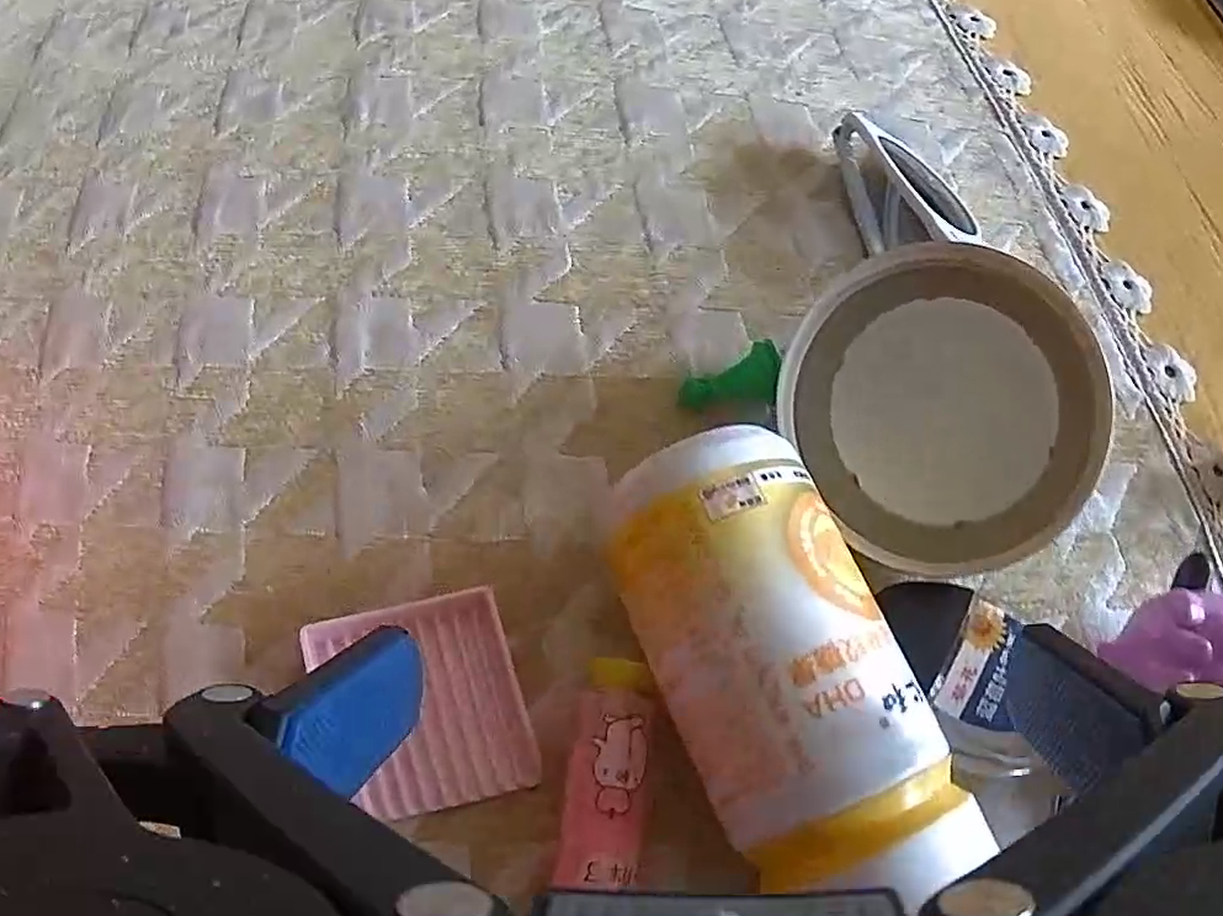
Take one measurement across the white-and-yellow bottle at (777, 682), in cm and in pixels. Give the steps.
Physical size ~ 4.3 cm
Endpoints: (677, 730), (889, 631)
Size in pixels = sqrt((889 - 677)**2 + (730 - 631)**2) = 234 px
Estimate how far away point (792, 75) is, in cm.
30.8
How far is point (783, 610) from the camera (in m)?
0.16
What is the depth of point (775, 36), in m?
0.32
